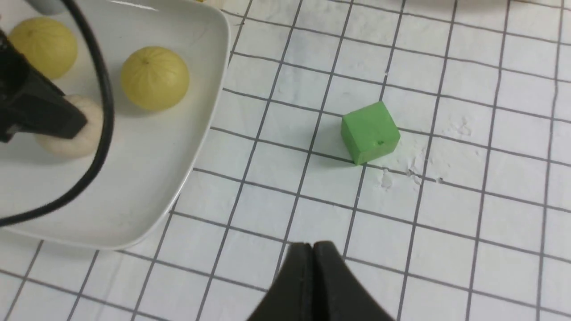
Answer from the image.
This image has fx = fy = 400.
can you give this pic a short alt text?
green block beside a pale dish on white tiles
At what distance from the camera does the plate seen at (134, 178) appear (mm)?
343 mm
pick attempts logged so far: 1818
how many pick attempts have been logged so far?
1818 pick attempts have been logged so far.
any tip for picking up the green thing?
grip it gently by opposite sides
What is the depth value of the surface at (320, 306) (mm)?
76 mm
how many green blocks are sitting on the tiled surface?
there is one green block.
What's the range from the camera to the surface at (345, 219) (mm)?
325 mm
Depth reading at the surface at (20, 267) (mm)?
326 mm
